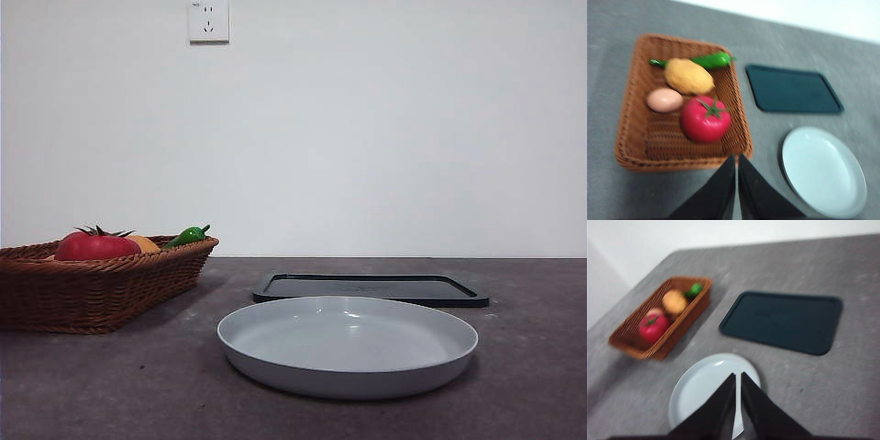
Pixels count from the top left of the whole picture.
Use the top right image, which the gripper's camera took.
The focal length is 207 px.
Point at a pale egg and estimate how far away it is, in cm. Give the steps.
Position in the image: (663, 100)
Endpoints: (646, 102), (682, 97)
Size in the image = √((682 - 646)² + (102 - 97)²) = 36 px
Real size ≈ 6.1 cm
Depth = focal length × real size / size in the image = 207 × 6.1 / 36 = 35.1 cm
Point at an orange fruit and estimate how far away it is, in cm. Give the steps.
Position in the image: (688, 76)
Endpoints: (665, 65), (710, 90)
Size in the image = √((710 - 665)² + (90 - 65)²) = 51 px
Real size ≈ 9.6 cm
Depth = focal length × real size / size in the image = 207 × 9.6 / 51 = 39.0 cm
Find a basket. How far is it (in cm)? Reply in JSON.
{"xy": [638, 151], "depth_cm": 31.3}
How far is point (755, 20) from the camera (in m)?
0.751
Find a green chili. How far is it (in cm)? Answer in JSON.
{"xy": [711, 60], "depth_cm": 43.9}
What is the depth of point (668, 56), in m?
0.459
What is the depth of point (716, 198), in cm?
7.7
